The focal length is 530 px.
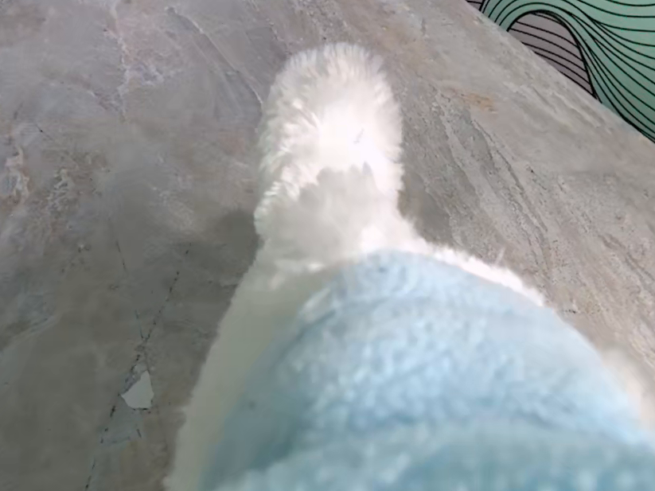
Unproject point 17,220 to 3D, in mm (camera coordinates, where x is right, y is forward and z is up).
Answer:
(-178, 368, 10)

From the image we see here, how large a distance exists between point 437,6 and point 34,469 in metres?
0.572

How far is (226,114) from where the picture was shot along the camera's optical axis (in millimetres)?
461

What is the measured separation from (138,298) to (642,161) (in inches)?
20.29

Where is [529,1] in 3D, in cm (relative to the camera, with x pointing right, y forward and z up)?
(26.1, 68.8, 28.8)

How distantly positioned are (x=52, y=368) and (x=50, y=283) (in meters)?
0.052

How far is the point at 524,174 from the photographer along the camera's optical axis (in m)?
0.494

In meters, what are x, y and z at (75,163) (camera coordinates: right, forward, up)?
(-0.159, 0.403, 0.046)

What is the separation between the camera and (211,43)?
1.672ft

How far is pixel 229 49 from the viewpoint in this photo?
1.677 feet

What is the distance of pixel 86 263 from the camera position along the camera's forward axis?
358mm

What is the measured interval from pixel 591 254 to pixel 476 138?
0.495 ft

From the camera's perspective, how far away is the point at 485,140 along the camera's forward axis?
1.680ft

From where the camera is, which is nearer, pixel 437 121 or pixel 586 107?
pixel 437 121

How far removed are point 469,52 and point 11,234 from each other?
1.496 ft

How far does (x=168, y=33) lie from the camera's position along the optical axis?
0.507 m

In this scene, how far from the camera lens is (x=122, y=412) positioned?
1.000 feet

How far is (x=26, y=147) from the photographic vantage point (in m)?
0.404

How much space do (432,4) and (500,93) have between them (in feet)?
0.465
